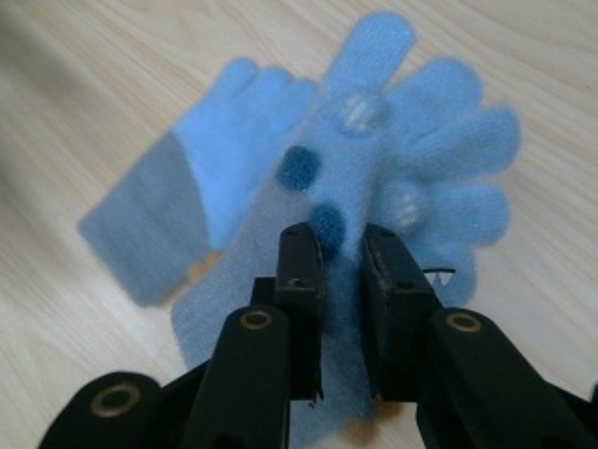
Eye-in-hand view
(1) What's the 3D distance the spot at pixel column 172, row 298 to the spot at pixel column 191, row 68 in m? Digits only.
Solution: 0.126
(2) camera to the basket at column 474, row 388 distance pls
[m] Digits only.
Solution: Not in the image.
(3) Is the dotted glove at column 385, row 176 nearer to the camera than the spot at pixel column 28, row 412, or the other way round?
Solution: dotted glove at column 385, row 176
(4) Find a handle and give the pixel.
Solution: No handle visible.
